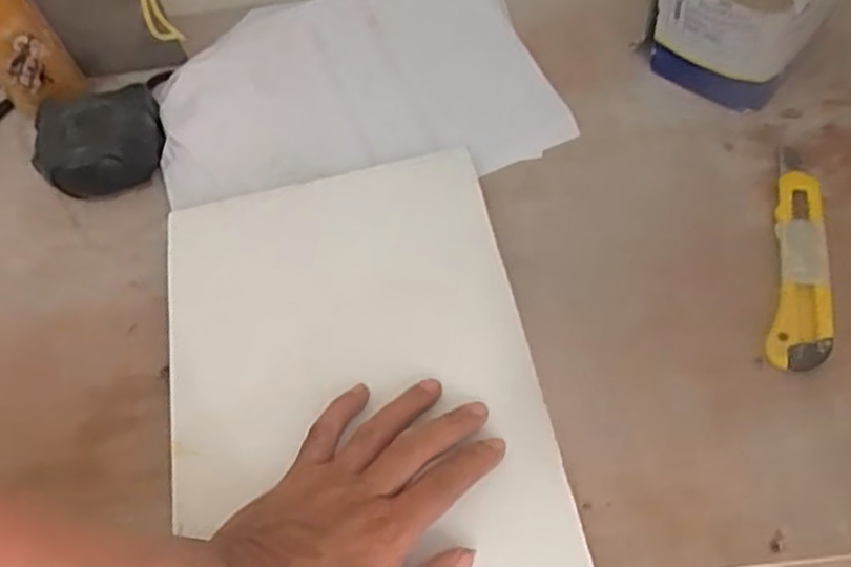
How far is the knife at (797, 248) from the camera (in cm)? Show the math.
Edge pixels: (797, 159), (781, 370)
Physical size parallel to the image plane ≈ 13.6 cm
Size in pixels = √((797 − 781)² + (370 − 159)²) = 212 px
Focal length ≈ 730 px
Distance from the camera = focal length × physical size / size in pixels = 730 × 13.6 / 212 = 46.8 cm
